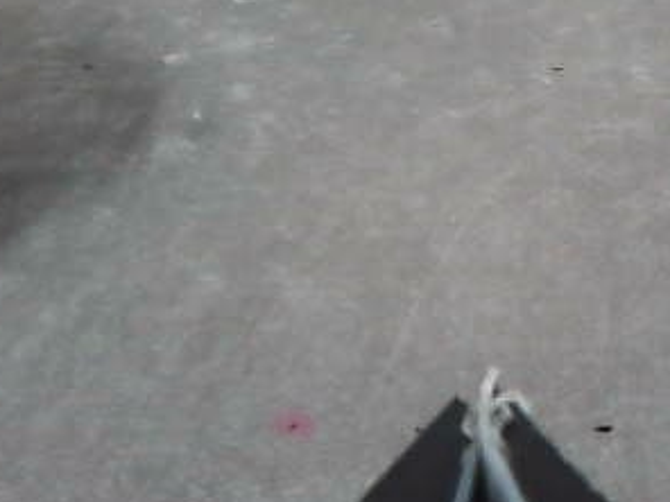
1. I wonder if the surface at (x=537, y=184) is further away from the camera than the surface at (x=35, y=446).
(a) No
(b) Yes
b
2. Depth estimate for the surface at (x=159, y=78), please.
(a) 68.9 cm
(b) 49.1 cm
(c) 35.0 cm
b
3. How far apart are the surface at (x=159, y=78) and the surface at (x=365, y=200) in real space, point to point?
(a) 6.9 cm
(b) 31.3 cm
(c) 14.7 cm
c
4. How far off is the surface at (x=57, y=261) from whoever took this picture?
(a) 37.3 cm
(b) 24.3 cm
a
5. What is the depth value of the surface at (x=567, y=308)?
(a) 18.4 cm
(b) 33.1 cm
b
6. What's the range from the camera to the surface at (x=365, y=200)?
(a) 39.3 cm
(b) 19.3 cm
a
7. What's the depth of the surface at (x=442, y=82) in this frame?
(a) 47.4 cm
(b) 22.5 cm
a
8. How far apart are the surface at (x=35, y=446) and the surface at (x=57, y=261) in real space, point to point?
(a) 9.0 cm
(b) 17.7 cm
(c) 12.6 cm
a
